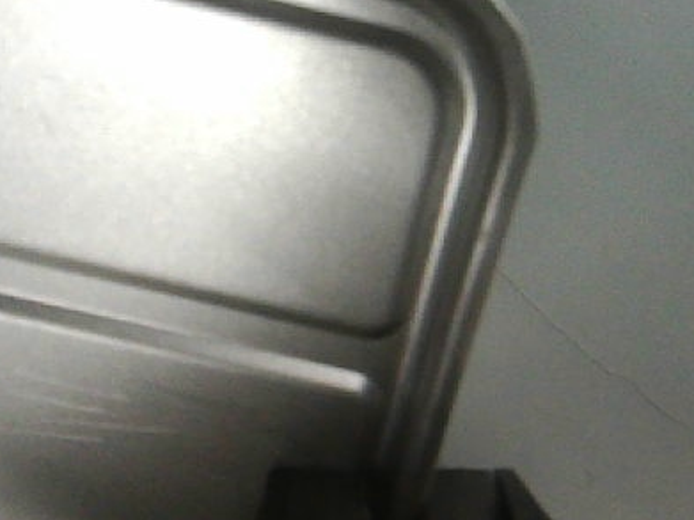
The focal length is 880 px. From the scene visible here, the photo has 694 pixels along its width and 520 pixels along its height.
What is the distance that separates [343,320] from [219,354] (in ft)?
0.057

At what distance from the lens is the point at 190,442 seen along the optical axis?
11.9cm

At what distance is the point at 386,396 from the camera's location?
114 mm

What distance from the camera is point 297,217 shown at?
112mm

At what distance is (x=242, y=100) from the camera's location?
0.110 meters

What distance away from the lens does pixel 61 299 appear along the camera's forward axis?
4.68 inches

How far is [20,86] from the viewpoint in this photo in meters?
0.112

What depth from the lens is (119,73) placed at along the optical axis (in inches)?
4.37

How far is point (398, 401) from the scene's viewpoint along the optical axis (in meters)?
0.113

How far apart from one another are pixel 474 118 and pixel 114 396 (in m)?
0.060

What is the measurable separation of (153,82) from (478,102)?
4.0cm

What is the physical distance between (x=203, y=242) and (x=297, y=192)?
0.047ft

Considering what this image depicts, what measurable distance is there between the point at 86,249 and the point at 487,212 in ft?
0.171

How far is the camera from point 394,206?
111 millimetres

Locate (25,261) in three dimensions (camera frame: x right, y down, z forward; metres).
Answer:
(-0.042, 0.000, 0.118)

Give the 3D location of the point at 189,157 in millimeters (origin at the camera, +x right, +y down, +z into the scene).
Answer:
(-20, -13, 113)

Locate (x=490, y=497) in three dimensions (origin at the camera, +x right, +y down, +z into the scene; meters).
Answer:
(0.017, 0.028, 0.101)
